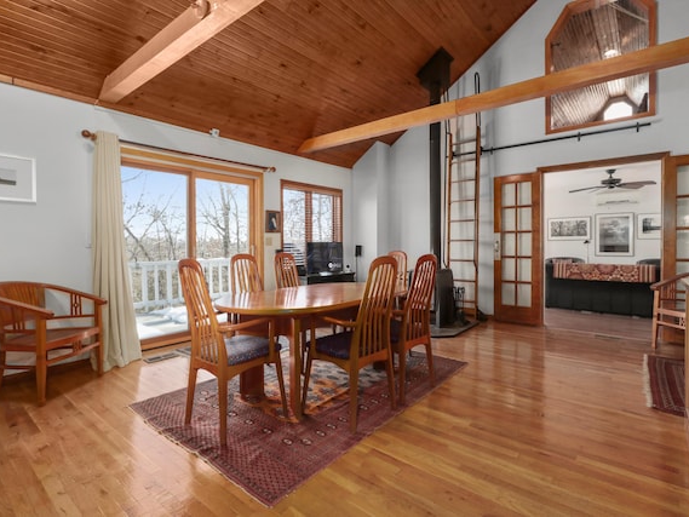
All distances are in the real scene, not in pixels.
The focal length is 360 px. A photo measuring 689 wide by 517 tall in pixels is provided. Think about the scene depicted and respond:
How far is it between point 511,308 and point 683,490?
3.55 metres

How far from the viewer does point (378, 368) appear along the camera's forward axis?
10.6ft

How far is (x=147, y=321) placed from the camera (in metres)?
4.88

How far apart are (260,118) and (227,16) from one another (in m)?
2.13

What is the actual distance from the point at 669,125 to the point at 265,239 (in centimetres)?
501

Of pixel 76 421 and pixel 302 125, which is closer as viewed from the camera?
pixel 76 421

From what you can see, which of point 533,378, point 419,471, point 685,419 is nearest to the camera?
point 419,471

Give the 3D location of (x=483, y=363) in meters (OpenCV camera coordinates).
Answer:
(1.31, 0.99, 3.32)

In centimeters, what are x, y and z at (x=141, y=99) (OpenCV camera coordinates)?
(-201, -157, 362)

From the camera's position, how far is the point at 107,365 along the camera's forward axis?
11.2ft

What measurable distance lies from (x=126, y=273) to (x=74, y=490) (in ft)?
7.40

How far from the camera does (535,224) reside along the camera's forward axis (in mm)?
4760

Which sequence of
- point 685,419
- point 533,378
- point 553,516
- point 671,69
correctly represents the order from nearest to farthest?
point 553,516
point 685,419
point 533,378
point 671,69

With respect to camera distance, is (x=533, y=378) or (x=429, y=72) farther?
(x=429, y=72)

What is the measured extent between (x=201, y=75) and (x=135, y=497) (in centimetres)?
354

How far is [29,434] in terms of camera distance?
2.23 metres

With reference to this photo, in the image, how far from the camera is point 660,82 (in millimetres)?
3941

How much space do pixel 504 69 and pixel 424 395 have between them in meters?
4.72

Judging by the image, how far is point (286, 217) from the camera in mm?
5434

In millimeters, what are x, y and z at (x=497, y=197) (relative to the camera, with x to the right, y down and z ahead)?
(2209, -875, 5101)

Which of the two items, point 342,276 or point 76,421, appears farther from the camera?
point 342,276

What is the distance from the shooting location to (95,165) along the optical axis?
11.2 feet

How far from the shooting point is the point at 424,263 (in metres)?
2.63
